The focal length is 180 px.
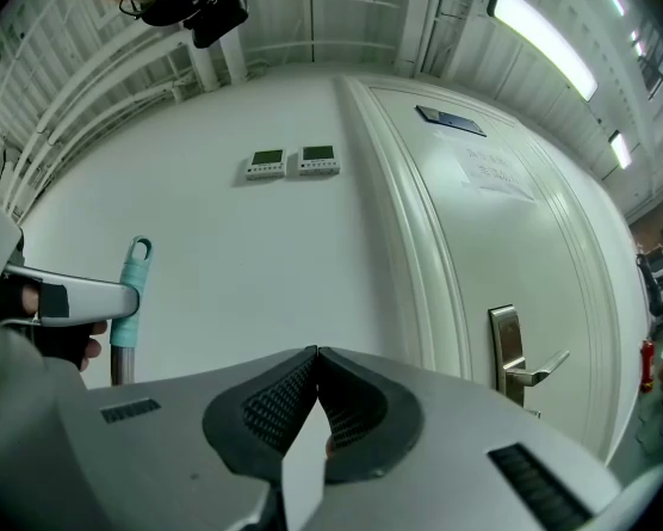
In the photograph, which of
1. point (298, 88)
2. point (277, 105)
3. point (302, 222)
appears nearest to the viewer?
point (302, 222)

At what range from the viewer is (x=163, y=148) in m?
0.39

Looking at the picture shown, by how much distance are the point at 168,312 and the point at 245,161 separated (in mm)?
358

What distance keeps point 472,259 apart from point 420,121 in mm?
512

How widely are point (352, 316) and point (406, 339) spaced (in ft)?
0.28

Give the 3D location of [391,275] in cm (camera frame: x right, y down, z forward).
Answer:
(9.5, 1.5, 28.0)

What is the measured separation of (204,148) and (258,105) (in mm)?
279

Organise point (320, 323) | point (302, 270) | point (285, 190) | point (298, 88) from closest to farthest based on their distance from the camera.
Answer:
point (320, 323), point (302, 270), point (285, 190), point (298, 88)

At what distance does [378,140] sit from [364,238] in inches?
10.17

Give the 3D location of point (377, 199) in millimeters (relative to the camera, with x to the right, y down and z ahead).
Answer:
(90, -126, 332)

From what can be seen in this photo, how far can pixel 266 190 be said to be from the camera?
12.91 inches

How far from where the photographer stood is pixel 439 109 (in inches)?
21.50

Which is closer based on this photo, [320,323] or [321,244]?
[320,323]

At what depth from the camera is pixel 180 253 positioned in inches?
10.58

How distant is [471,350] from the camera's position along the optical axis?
0.25 meters

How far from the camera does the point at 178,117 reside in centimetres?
47.8

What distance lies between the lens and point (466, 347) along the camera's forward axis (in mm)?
248

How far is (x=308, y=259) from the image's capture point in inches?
11.09

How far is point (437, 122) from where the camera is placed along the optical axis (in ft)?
1.61

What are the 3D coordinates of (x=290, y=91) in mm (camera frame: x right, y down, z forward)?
(-151, -696, 528)

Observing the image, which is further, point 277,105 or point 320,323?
point 277,105

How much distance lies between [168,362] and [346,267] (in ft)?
1.07

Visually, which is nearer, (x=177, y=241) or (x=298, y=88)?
(x=177, y=241)
